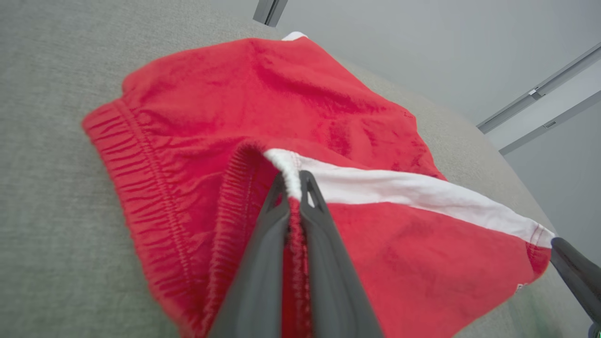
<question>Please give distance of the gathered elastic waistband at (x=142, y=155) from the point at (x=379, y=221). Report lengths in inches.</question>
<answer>About 5 inches.</answer>
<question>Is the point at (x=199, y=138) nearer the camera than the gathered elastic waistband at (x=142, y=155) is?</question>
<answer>Nope.</answer>
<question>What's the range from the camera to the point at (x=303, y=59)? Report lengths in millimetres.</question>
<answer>About 194 millimetres.</answer>
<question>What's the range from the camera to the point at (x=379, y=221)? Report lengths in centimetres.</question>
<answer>About 14 centimetres.</answer>
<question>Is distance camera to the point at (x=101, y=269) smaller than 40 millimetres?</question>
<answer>Nope.</answer>
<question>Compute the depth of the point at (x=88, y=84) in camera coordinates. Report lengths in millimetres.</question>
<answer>About 124 millimetres.</answer>
